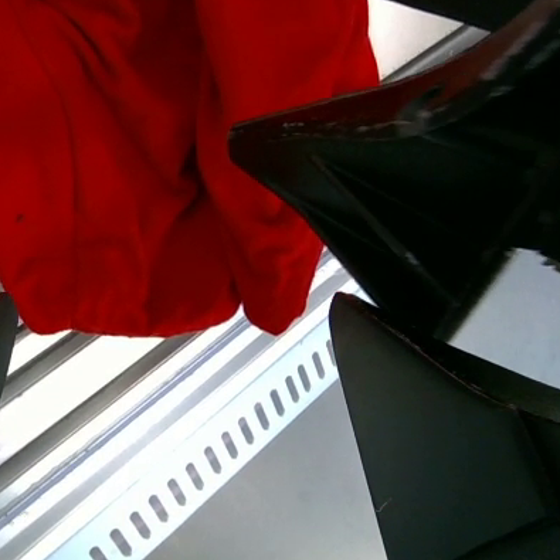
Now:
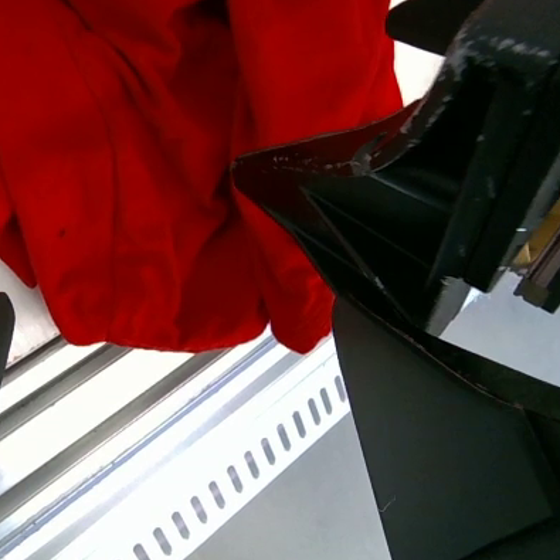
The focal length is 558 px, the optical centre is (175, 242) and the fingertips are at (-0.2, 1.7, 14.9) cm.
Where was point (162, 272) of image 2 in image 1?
[127, 255]
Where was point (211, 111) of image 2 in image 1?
[175, 84]
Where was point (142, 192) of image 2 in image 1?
[103, 172]
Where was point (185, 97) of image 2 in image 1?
[146, 70]
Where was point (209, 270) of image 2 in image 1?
[177, 251]
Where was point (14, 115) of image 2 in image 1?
out of view
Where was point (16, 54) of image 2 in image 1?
out of view
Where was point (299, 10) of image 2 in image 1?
out of view
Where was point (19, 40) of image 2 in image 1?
out of view
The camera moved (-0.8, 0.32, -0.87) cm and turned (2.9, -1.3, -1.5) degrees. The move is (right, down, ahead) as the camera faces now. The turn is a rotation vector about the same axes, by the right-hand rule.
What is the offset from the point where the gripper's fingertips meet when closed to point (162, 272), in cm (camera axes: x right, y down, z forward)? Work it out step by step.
Match in image 1: (127, 255)
Lens distortion: small
Corrected for the turn = (127, 255) rotated by (-2.9, 1.3, 1.5) degrees = (139, 282)
Disparity in x = 139 - 162 = -23 px
Pixels from centre = 139 - 175 = -36 px
Depth = (focal length * move right - pixels from centre * move ahead) / disparity = (558 * (-0.8) - (-36) * (-0.87)) / (-23) = (-446.4 - 31.32) / (-23) = -477.72 / (-23) = 20.8 cm
Right of the camera = (x - centre x) * depth / focal length = (162 - 175) * 20.8 / 558 = -0.5 cm
Down from the camera = (y - centre y) * depth / focal length = (272 - 242) * 20.8 / 558 = 1.1 cm
From the fingertips = (right, down, depth) - fingertips = (-0.5, 1.1, 20.8) - (-0.2, 1.7, 14.9) = (-0.3, -0.6, 5.9) cm
Is that point where the fingertips would close? no
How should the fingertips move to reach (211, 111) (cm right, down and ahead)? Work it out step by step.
Match in image 1: (175, 84)
Lens distortion: small
Corrected for the turn = (175, 84) rotated by (-2.9, 1.3, 1.5) degrees = (191, 114)
Disparity in x = 191 - 211 = -20 px
Pixels from centre = 191 - 175 = 16 px
Depth = (focal length * move right - pixels from centre * move ahead) / disparity = (558 * (-0.8) - 16 * (-0.87)) / (-20) = (-446.4 - (-13.92)) / (-20) = -432.48 / (-20) = 21.6 cm
Right of the camera = (x - centre x) * depth / focal length = (211 - 175) * 21.6 / 558 = 1.4 cm
Down from the camera = (y - centre y) * depth / focal length = (111 - 242) * 21.6 / 558 = -5.1 cm
From the fingertips = (right, down, depth) - fingertips = (1.4, -5.1, 21.6) - (-0.2, 1.7, 14.9) = (1.6, -6.8, 6.7) cm
Is that point where the fingertips would close? no
